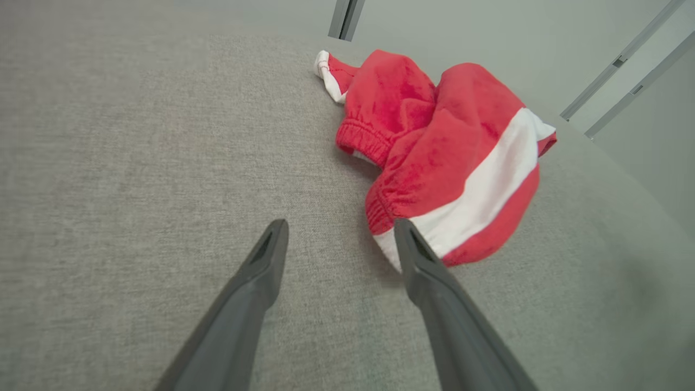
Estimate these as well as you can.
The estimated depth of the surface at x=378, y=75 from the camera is 19.1 centimetres.
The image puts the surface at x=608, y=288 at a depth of 20.1 centimetres.
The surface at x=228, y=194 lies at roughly 13.4 centimetres from the camera.
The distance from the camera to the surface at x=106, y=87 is 15.3 centimetres.
